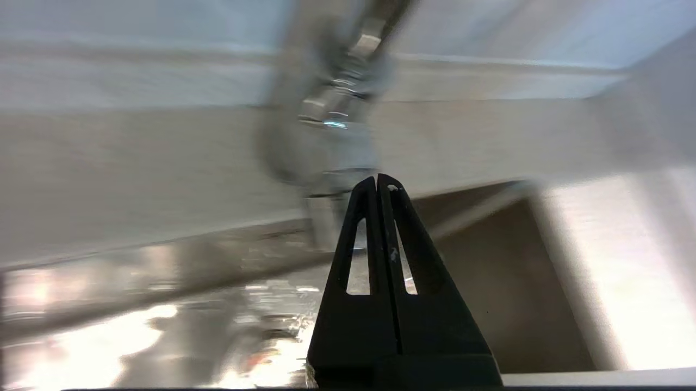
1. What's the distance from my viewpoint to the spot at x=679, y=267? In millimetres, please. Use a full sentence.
From the viewpoint of this photo, the spot at x=679, y=267 is 399 mm away.
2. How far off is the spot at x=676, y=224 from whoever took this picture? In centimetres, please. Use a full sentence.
The camera sees the spot at x=676, y=224 at a depth of 40.1 cm.
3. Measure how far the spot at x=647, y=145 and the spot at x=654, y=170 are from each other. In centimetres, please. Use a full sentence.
The distance from the spot at x=647, y=145 to the spot at x=654, y=170 is 3.0 cm.
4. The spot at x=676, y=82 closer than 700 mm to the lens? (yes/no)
yes
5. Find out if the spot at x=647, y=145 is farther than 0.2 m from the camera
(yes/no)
yes
